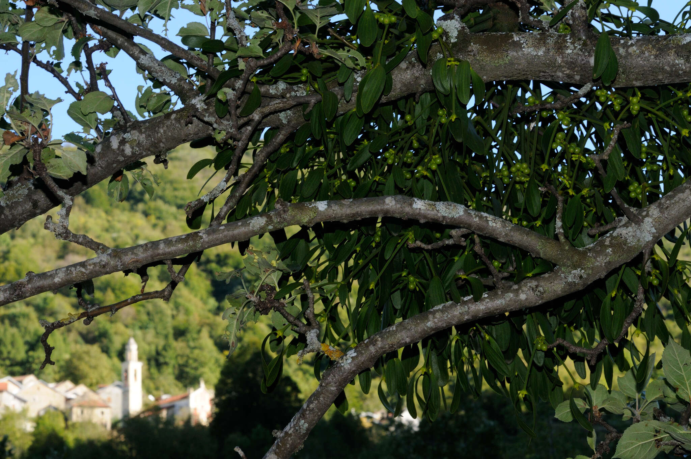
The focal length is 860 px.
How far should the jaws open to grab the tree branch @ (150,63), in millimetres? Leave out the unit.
20
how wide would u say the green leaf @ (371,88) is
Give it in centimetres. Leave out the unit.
2.6
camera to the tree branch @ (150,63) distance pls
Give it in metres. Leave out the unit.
1.137
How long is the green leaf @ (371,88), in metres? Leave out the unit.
0.058
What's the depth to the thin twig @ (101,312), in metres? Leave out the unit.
1.044
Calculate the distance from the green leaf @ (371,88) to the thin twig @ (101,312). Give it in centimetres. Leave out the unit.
42.4
